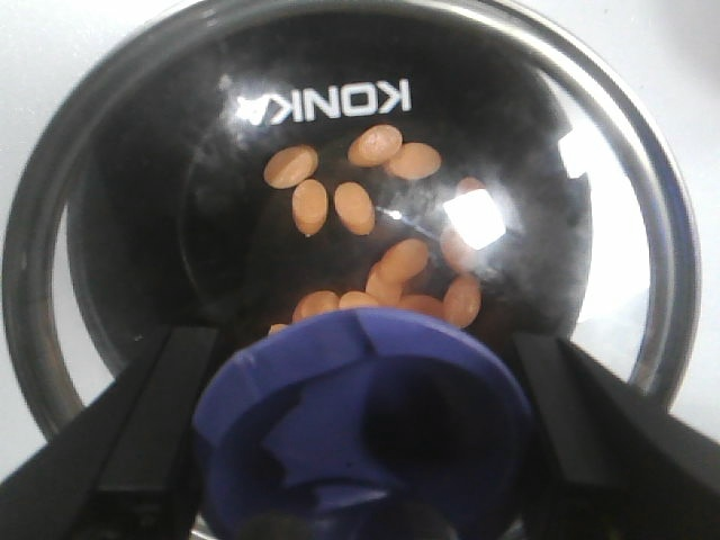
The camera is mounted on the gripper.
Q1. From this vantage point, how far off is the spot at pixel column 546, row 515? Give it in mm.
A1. About 79 mm.

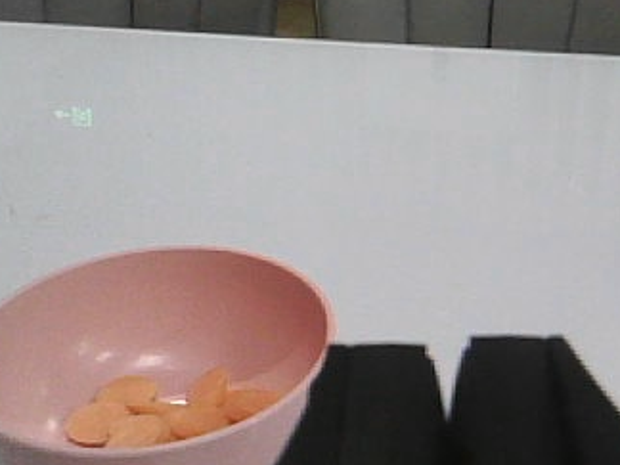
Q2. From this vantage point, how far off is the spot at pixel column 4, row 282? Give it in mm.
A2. About 523 mm.

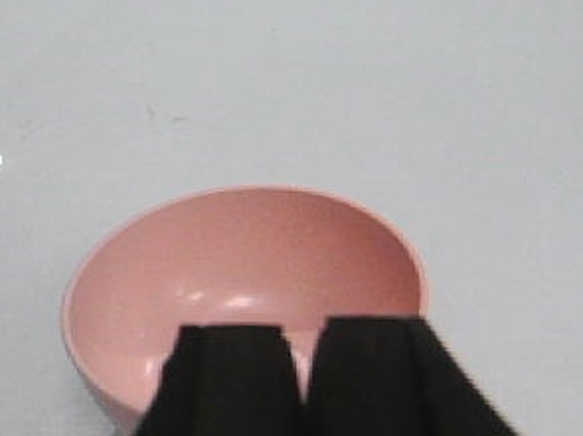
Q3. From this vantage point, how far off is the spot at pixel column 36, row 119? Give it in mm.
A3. About 595 mm.

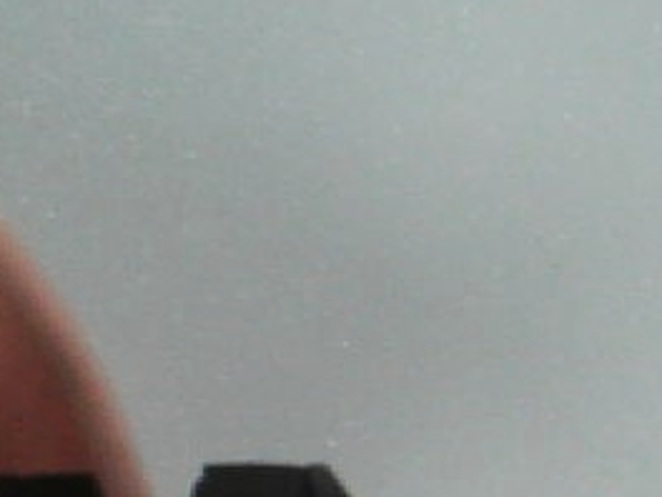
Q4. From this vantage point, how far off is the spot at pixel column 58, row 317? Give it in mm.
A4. About 232 mm.

